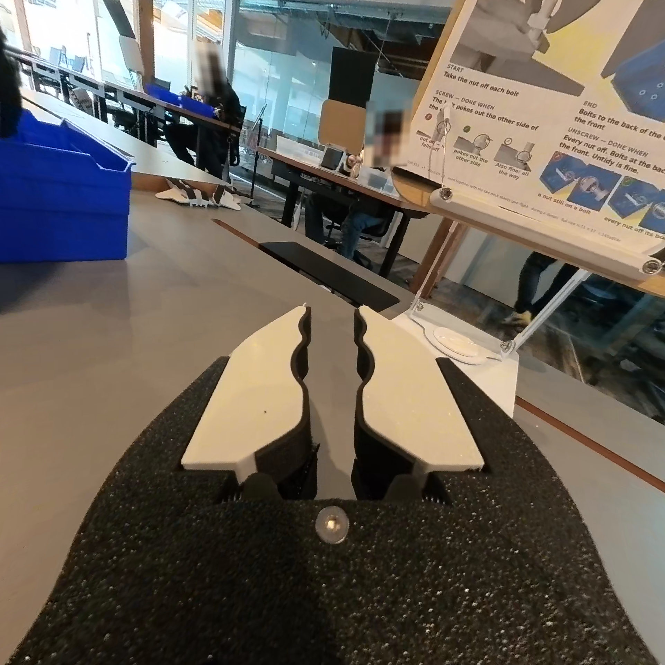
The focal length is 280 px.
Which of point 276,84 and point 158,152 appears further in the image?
point 276,84

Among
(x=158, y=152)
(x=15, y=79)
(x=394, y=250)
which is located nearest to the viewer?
(x=15, y=79)

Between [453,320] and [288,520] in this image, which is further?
[453,320]

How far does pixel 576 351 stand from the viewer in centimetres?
266.1

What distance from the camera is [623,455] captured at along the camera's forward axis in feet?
0.946

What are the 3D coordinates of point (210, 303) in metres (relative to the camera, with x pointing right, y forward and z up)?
(-0.129, 0.295, 0.031)

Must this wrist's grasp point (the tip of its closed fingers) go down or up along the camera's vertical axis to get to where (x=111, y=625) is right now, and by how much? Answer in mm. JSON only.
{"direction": "down", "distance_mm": 51}

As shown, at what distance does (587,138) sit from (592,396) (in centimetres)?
32.0

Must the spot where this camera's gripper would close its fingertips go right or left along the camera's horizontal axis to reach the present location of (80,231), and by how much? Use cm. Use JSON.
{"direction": "left", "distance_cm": 24.3}

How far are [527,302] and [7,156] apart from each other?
3382 millimetres

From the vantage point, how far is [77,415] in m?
0.161

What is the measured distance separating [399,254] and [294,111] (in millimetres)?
2790

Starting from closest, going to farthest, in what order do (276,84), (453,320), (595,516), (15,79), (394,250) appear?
(595,516)
(15,79)
(453,320)
(394,250)
(276,84)

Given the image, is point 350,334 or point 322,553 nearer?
point 322,553

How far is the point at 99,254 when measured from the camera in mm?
294

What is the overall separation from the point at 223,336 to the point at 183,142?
3721mm

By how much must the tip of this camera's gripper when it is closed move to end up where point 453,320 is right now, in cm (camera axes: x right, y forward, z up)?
(19.8, 31.2, 0.8)

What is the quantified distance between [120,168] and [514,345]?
500mm

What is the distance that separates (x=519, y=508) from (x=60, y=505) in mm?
180

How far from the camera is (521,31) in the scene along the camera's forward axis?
264 mm

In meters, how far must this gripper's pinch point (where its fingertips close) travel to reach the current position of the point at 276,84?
5.708

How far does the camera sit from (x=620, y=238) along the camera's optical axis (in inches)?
10.24

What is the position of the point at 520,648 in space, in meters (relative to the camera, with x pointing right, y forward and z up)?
(0.024, 0.036, -0.041)

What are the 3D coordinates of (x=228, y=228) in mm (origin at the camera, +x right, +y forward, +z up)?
(-193, 516, 192)

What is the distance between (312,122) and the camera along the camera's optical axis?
4.197 m

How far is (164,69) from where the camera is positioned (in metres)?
4.803

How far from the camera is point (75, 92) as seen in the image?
3680 millimetres
